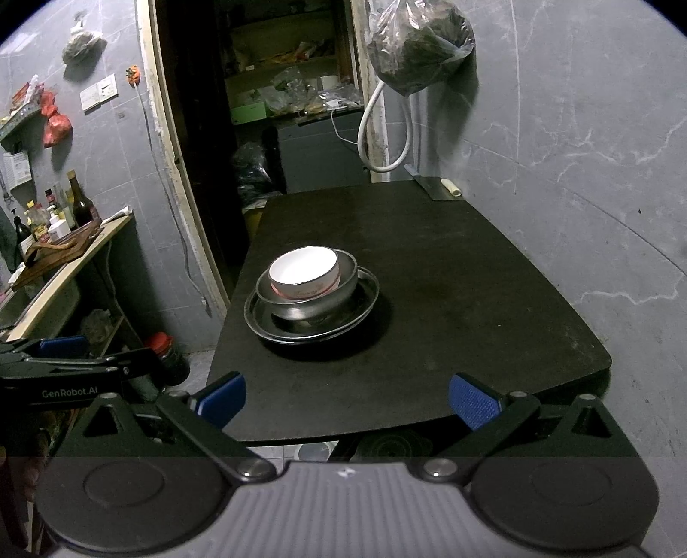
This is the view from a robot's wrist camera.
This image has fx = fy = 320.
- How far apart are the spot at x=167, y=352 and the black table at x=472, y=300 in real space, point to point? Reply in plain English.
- Estimated: 128.0 centimetres.
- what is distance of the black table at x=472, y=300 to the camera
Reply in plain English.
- Roughly 40.0 centimetres.
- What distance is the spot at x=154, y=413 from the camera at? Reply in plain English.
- Approximately 7.5 centimetres.
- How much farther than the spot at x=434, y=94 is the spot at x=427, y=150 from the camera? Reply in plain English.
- It's 18.0 centimetres deeper.
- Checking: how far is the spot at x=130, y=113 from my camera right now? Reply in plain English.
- I'd say 78.4 centimetres.
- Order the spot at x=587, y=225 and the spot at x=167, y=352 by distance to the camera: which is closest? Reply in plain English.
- The spot at x=587, y=225, I think.
